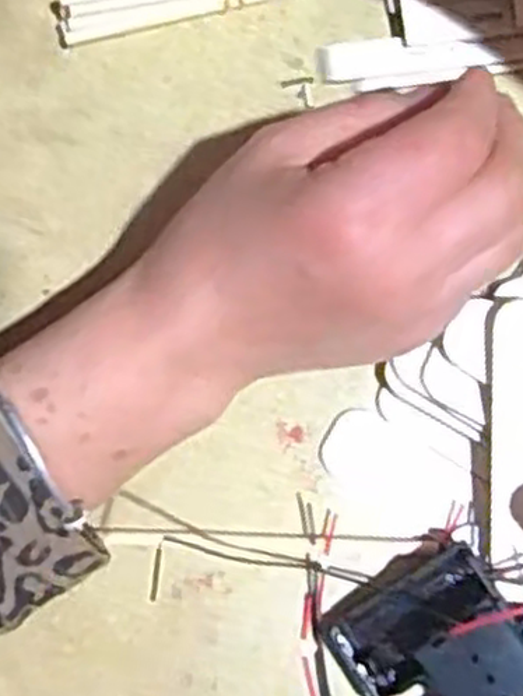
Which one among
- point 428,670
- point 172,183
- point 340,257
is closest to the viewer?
point 340,257

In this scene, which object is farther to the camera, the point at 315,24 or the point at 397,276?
the point at 315,24

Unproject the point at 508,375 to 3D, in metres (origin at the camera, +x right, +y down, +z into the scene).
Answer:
(0.090, 0.010, 0.346)

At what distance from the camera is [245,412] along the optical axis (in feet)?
1.179

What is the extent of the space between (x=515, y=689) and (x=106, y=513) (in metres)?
0.153

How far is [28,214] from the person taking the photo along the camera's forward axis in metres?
0.364

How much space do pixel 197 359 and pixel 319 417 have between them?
7.1 centimetres

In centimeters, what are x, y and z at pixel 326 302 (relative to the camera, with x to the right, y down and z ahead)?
(1.9, -1.4, 28.1)

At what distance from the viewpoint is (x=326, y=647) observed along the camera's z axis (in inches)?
13.71

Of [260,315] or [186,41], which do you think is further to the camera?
[186,41]

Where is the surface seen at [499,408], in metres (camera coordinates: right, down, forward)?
(0.086, 0.022, 0.346)

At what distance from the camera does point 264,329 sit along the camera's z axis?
29.9 cm

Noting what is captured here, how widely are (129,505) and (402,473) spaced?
102 millimetres

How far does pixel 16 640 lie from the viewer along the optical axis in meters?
0.350

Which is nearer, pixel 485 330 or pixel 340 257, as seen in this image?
pixel 340 257

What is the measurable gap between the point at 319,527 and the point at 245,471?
0.034 m

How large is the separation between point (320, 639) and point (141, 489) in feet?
0.275

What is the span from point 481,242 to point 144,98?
0.157 metres

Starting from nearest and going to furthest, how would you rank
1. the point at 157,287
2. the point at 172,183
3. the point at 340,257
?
the point at 340,257
the point at 157,287
the point at 172,183

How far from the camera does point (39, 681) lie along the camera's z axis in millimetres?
349

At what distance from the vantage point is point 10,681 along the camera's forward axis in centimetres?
34.9

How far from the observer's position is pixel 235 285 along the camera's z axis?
0.951ft

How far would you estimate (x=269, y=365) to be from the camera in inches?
12.46
